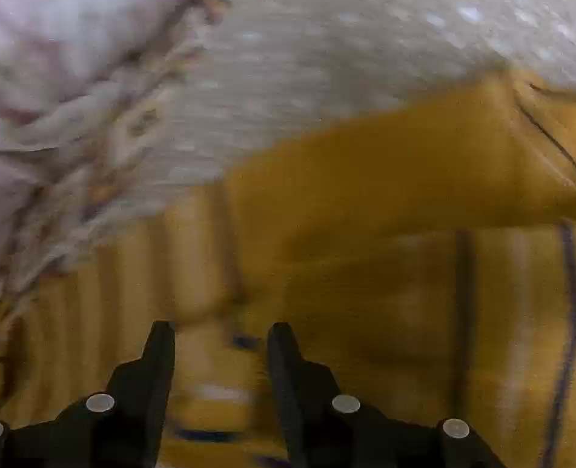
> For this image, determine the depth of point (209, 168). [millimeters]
Estimated at 224 millimeters.
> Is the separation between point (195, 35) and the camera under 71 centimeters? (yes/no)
yes
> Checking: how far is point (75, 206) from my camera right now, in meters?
0.29 meters.
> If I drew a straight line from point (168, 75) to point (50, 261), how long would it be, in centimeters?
About 21 centimeters apart.
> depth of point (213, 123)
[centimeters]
About 24 centimeters.
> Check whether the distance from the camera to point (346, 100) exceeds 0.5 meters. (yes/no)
no
